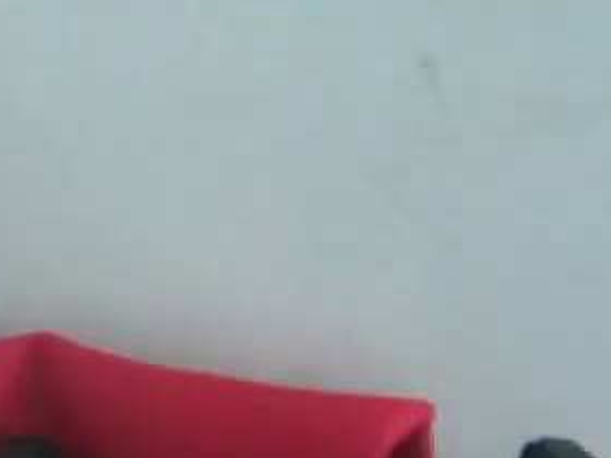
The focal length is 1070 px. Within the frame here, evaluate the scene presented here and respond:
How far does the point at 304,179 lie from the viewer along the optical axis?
0.129 metres

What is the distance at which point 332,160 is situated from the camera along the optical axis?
0.425ft

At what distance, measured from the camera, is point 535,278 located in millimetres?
127

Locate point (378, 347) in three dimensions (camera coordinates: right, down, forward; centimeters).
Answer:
(0.9, 1.4, 12.8)

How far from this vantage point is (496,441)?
0.417ft

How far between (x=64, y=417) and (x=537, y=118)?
6.5 centimetres

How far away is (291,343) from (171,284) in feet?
0.054

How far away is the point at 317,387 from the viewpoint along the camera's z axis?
0.424 feet

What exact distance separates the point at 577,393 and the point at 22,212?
0.070 m

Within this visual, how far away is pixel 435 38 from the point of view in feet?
0.423

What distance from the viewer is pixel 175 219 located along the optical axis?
0.131 metres

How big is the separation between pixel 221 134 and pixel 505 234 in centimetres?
3.6

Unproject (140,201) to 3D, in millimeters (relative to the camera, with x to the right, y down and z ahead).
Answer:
(-20, -3, 132)

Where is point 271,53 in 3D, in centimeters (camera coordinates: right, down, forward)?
(-0.4, -2.1, 13.1)

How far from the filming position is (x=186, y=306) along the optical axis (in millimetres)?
131

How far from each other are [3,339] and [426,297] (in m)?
0.050

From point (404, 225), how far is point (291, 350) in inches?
0.80

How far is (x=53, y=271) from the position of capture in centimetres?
13.2
